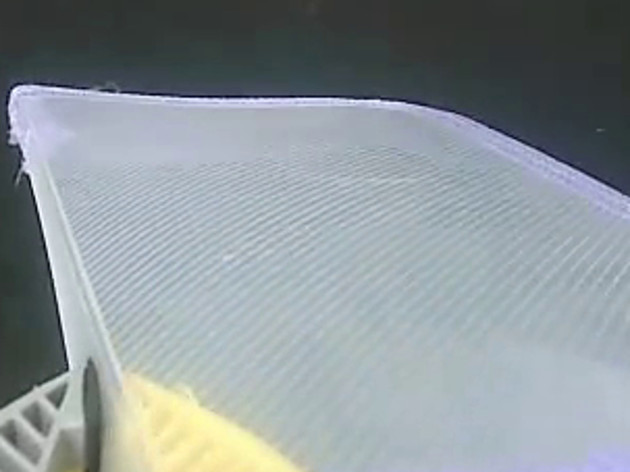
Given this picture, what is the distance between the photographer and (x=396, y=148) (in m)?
0.289

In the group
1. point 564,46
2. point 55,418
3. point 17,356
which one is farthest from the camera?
point 564,46

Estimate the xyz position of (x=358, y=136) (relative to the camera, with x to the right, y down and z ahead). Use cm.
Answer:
(1.3, -3.0, 29.1)

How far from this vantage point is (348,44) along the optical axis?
1.019 feet

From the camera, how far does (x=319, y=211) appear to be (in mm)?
256

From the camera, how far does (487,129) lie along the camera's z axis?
0.315 meters

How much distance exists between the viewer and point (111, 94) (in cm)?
27.9

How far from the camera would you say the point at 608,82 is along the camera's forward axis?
0.330 m

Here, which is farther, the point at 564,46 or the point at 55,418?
the point at 564,46

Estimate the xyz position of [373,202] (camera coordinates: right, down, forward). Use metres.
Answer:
(0.016, -0.009, 0.263)

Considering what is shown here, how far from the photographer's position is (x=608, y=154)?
1.059 ft

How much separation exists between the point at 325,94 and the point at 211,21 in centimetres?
4.3

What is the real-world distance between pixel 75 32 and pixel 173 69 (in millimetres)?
32

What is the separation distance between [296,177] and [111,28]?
3.11 inches

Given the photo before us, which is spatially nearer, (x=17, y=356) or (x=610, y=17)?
(x=17, y=356)

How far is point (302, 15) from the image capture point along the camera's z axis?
30.8 centimetres

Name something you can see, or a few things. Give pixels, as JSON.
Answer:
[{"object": "pouch", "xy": [389, 333]}]

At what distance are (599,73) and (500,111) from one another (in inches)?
1.52
